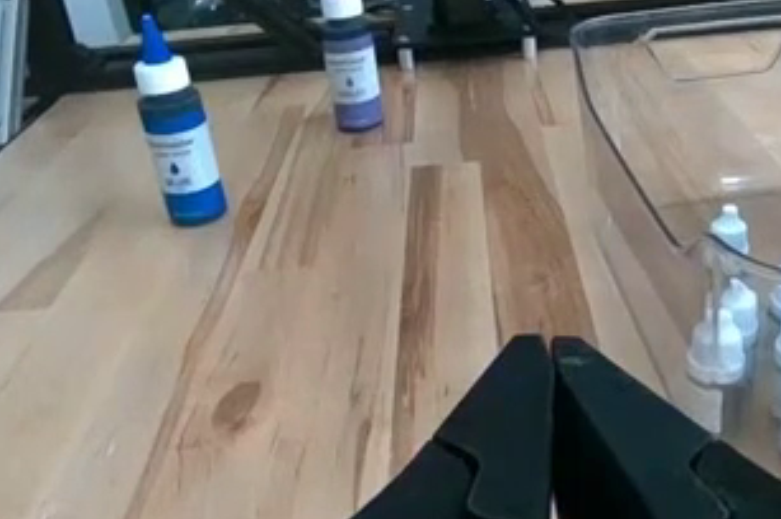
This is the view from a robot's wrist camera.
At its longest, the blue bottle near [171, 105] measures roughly 119mm.
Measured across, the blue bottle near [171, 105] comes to 33mm.
